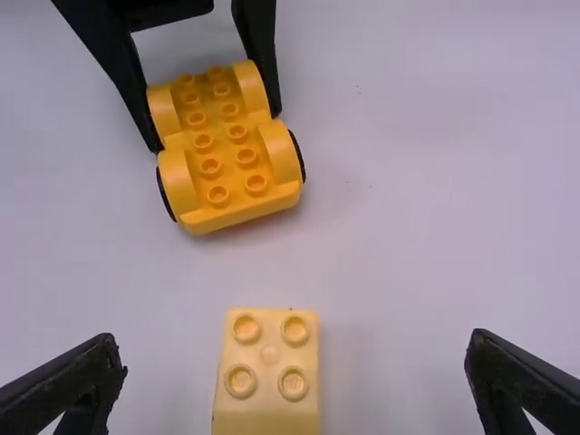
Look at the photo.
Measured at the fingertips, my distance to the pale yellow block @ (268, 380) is 20 mm.
